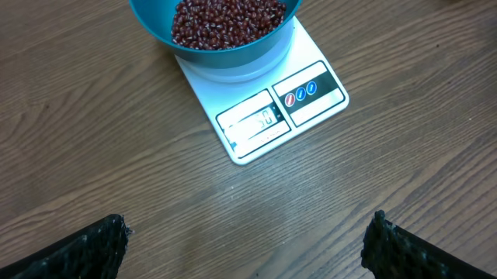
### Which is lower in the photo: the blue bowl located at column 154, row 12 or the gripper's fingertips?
The gripper's fingertips

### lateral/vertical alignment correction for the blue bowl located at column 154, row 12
9.7 cm left, then 7.8 cm up

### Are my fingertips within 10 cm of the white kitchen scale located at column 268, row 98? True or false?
False

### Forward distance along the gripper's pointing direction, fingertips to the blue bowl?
Around 21.7 cm

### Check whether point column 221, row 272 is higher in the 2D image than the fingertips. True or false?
False

